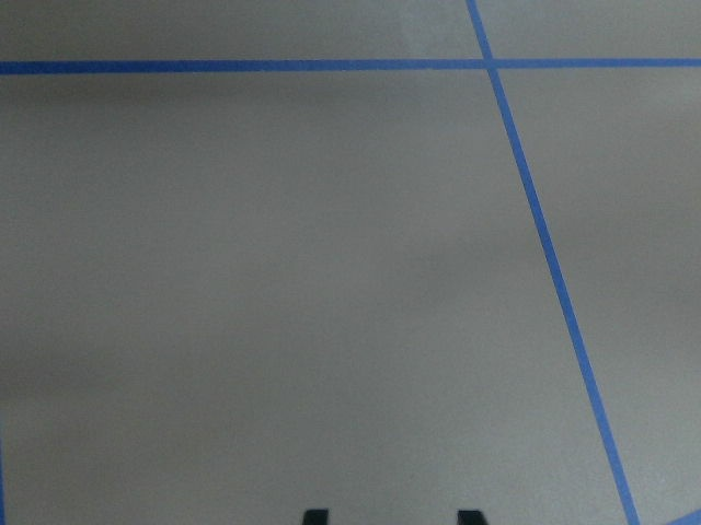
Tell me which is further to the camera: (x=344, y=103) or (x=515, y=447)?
(x=344, y=103)

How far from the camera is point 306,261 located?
0.356m

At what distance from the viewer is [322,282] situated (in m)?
0.355

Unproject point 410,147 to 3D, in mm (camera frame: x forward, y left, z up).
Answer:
(407, -47, 92)

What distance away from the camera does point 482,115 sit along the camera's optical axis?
0.436 metres

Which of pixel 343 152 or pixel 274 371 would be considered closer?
pixel 274 371

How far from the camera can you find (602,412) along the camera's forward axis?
1.276ft

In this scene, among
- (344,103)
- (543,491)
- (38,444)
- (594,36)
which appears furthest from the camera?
(594,36)

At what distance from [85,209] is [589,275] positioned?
15.11 inches

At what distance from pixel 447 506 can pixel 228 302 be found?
199 millimetres

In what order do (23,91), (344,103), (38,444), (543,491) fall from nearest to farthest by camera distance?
(38,444), (23,91), (543,491), (344,103)

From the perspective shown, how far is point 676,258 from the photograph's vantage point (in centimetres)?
45.3

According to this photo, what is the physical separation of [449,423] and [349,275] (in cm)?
12.5

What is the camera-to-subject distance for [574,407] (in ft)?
1.257

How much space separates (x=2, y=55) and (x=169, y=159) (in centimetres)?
12.8

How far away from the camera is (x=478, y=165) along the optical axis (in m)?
0.421

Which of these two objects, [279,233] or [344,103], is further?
[344,103]

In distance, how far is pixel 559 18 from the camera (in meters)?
0.497

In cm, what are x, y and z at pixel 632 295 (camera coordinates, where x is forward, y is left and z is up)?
(42.8, -23.8, -3.0)

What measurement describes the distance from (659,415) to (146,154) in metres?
0.436

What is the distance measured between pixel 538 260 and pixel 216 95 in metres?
0.282

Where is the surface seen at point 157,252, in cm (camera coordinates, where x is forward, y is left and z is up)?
(32.9, 12.6, 0.6)

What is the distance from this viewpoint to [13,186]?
31.6cm
